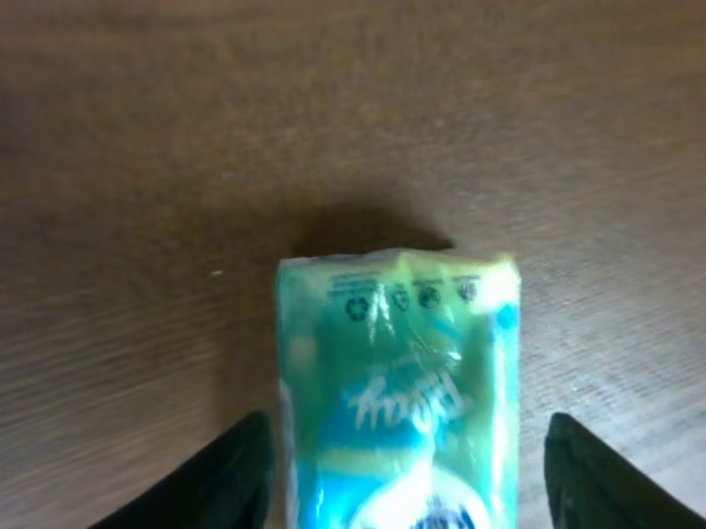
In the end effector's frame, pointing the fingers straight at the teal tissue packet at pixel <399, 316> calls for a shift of 0.1cm left and 2.5cm up.
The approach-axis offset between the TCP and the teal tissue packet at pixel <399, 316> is 0.5cm.
